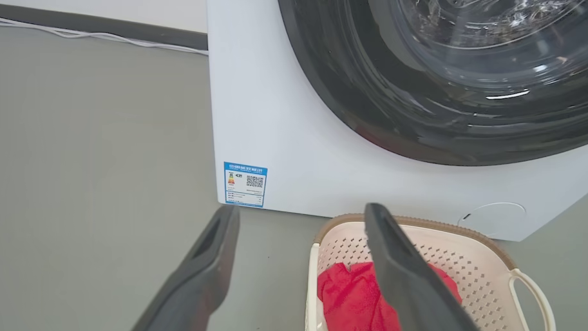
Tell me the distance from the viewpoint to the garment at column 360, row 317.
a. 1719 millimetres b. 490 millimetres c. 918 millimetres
b
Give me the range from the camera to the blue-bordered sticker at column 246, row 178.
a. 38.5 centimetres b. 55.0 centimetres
b
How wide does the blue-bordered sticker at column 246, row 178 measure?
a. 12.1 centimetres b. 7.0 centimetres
b
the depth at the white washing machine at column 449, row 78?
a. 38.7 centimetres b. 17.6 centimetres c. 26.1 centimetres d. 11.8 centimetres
a
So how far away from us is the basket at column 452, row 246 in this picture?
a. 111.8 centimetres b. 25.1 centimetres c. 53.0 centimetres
c
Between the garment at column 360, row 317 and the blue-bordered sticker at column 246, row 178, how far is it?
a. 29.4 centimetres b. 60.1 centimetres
a
